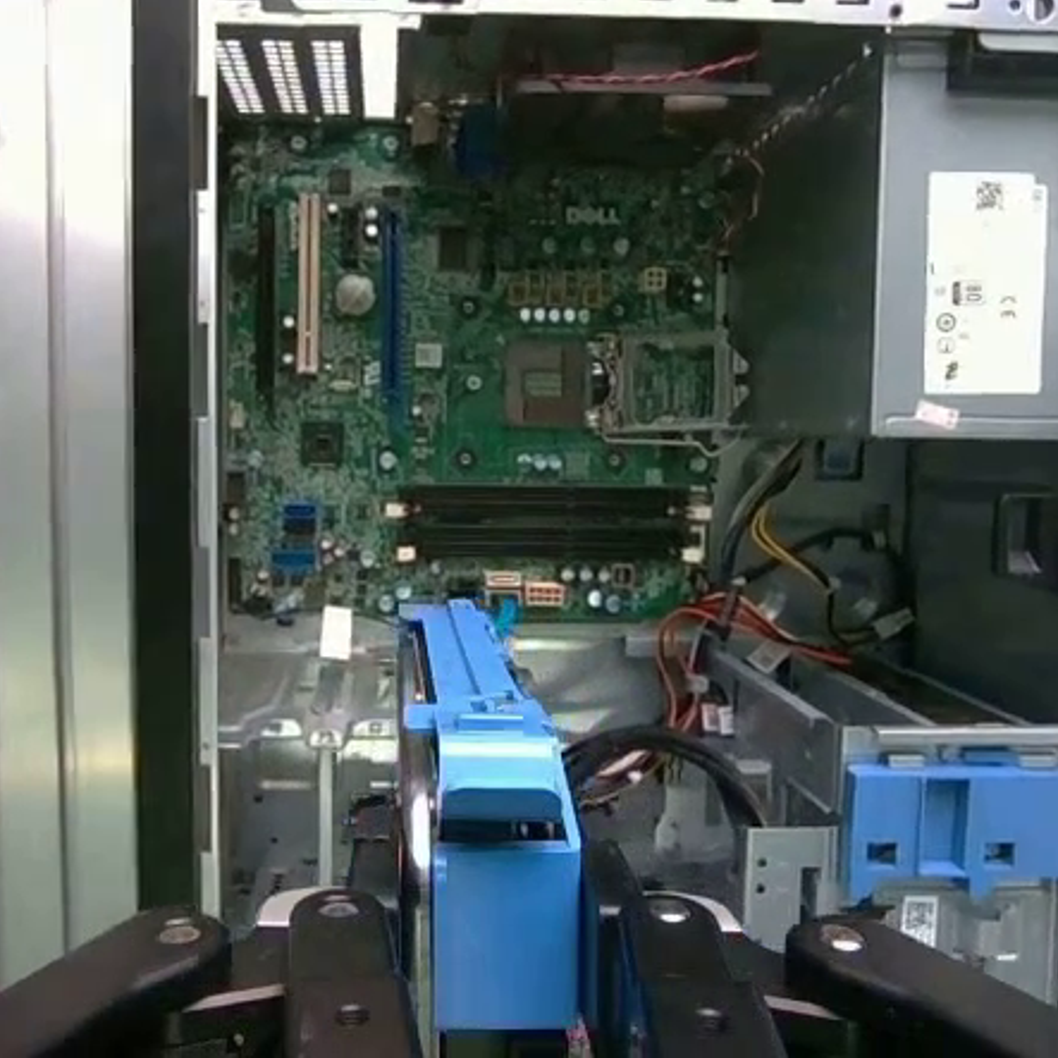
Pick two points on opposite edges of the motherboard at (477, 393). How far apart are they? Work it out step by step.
True size ≈ 21.8 cm
Edge pixels: (477, 149), (477, 595)
Size in pixels = 595 − 149 = 446 px
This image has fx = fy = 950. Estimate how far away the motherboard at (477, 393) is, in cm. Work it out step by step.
Depth = focal length × true size / size in pixels = 950 × 21.8 / 446 = 46.4 cm
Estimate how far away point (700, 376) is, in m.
0.472
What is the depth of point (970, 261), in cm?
33.2
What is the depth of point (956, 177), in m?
0.331
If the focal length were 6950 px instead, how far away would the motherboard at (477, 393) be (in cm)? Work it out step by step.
Depth = focal length × true size / size in pixels = 6950 × 21.8 / 446 = 339.7 cm
